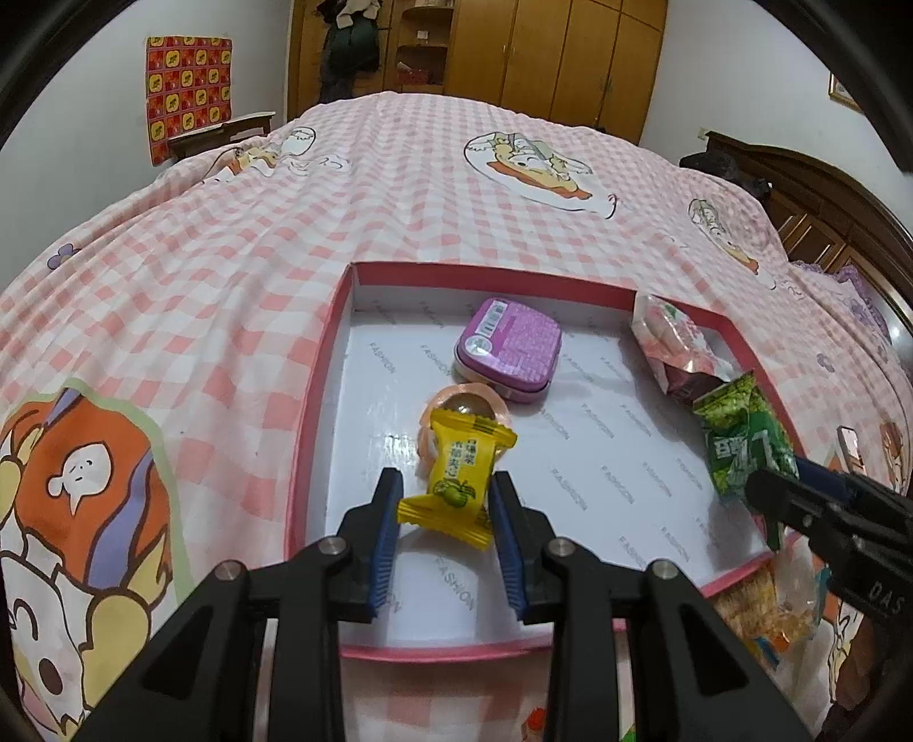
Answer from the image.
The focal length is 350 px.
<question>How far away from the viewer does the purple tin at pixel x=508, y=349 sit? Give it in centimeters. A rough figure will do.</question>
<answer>16</answer>
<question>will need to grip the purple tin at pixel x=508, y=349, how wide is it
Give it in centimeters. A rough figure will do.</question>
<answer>5</answer>
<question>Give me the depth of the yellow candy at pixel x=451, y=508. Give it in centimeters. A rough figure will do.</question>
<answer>11</answer>
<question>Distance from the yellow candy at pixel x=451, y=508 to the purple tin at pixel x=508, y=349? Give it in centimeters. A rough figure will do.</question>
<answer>8</answer>
